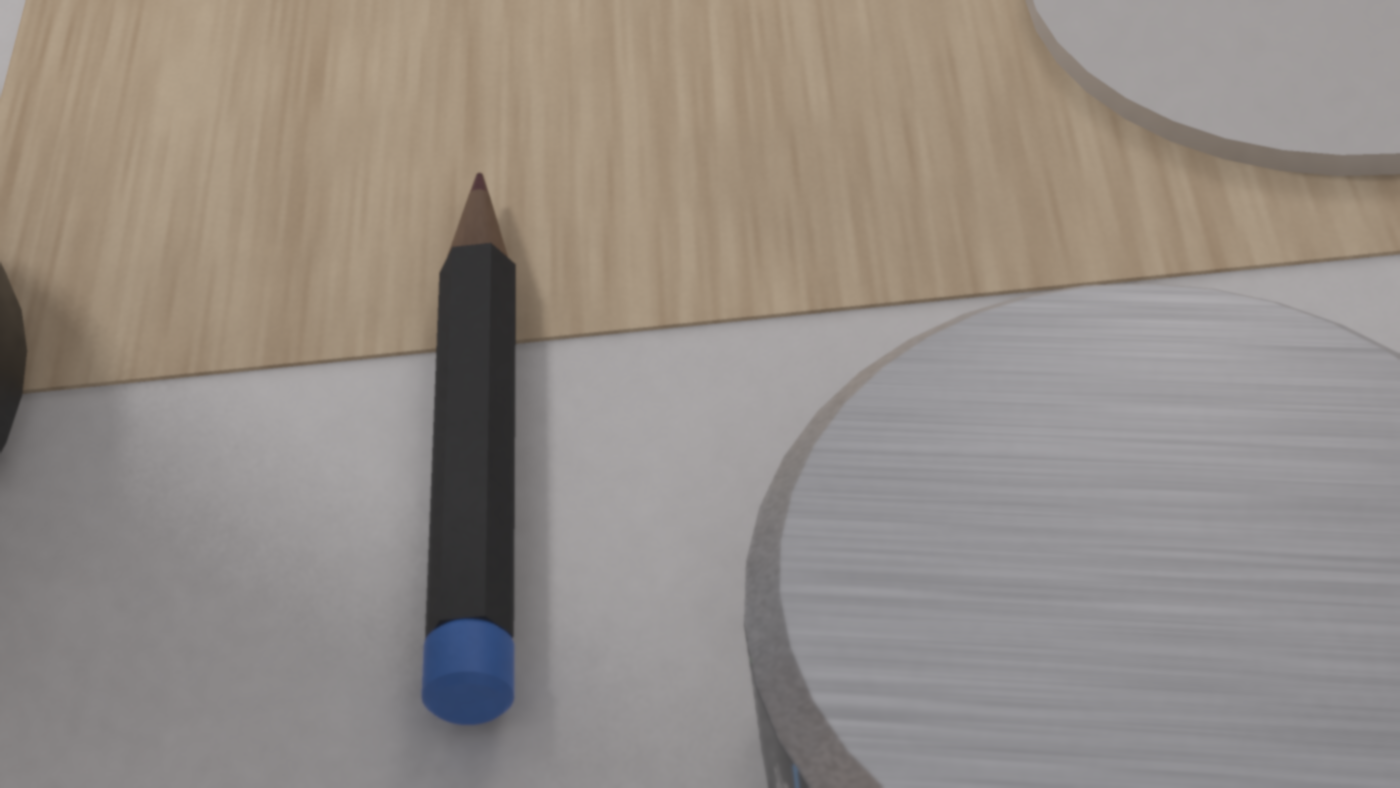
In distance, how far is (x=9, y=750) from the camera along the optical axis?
0.255m

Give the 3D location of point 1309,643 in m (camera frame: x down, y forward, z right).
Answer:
(0.024, 0.206, 0.060)

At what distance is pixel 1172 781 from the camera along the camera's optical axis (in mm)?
198

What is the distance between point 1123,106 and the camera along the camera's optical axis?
0.306 meters

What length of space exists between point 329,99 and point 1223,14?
0.449ft

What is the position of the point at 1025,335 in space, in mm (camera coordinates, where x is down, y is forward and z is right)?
(-7, 236, 36)

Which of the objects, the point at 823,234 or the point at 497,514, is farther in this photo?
the point at 823,234

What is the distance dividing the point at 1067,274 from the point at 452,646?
101 millimetres

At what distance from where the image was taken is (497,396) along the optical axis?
0.272m

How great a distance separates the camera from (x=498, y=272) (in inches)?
11.30

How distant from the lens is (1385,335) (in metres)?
0.277

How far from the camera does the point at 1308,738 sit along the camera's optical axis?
0.655 feet

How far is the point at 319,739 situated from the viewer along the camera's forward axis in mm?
252

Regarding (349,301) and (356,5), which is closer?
(349,301)

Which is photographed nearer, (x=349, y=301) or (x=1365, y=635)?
(x=1365, y=635)

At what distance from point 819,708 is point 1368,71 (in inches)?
5.90

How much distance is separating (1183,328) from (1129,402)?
0.041 feet
